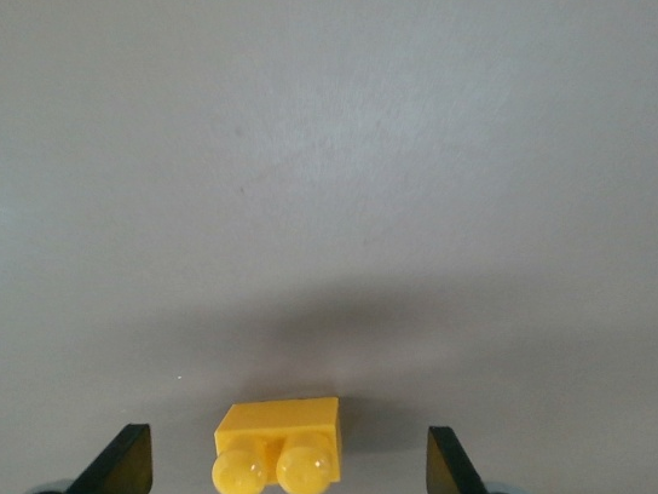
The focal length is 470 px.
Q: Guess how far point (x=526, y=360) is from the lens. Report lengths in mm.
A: 261 mm
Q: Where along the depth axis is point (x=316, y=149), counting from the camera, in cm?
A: 25.9 cm
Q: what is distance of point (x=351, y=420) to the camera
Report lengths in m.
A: 0.268 m
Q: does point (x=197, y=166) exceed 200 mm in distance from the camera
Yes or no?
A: yes
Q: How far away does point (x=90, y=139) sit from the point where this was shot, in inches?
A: 10.4 in
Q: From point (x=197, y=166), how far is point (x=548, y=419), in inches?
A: 9.6 in
